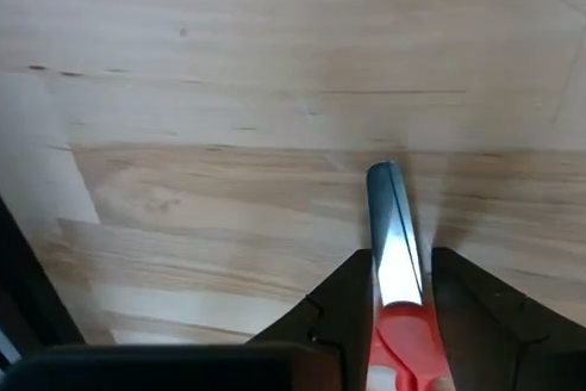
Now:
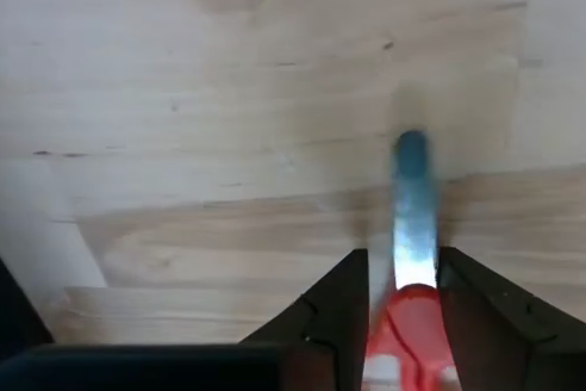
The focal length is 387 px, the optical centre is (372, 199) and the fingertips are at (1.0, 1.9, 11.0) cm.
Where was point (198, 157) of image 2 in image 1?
[206, 93]
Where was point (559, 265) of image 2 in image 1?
out of view
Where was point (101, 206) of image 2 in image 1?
[99, 135]
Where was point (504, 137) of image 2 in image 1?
[556, 109]
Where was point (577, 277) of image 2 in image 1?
out of view
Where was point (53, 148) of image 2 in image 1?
[50, 64]
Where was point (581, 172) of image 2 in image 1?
out of view
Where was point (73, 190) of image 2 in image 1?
[69, 113]
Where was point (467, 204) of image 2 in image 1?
[504, 181]
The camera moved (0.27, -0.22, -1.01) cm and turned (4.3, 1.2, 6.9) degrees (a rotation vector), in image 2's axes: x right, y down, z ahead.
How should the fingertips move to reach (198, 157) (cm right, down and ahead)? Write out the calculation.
Same point in image 1: (206, 93)
Lens distortion: small
Corrected for the turn = (206, 93) rotated by (-4.3, -1.2, -6.9) degrees = (189, 144)
Shift in y = 144 - 157 = -13 px
Pixels from centre = 144 - 199 = -55 px
Depth = (focal length · move down - pixels from centre · move ahead) / shift = (387 · (-0.22) - (-55) · (-1.01)) / (-13) = (-85.14 - 55.55) / (-13) = -140.69 / (-13) = 10.8 cm
Right of the camera = (x - centre x) · depth / focal length = (198 - 372) · 10.8 / 387 = -4.9 cm
Down from the camera = (y - centre y) · depth / focal length = (157 - 199) · 10.8 / 387 = -1.2 cm
Offset = (right, down, depth) - fingertips = (-4.9, -1.2, 10.8) - (1.0, 1.9, 11.0) = (-5.9, -3.1, -0.2) cm
Would the fingertips close on that exact spot? no
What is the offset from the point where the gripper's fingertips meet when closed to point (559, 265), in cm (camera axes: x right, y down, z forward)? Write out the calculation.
Same point in image 1: out of view, so can't triangulate
Estimated depth ≈ 11.5 cm
Right of the camera = (x - centre x) · depth / focal length = (559 - 372) · 11.5 / 387 = 5.6 cm
Down from the camera = (y - centre y) · depth / focal length = (265 - 199) · 11.5 / 387 = 2.0 cm
Offset = (right, down, depth) - fingertips = (5.6, 2.0, 11.5) - (1.0, 1.9, 11.0) = (4.6, 0.1, 0.5) cm
Would the fingertips close on that exact spot? maybe
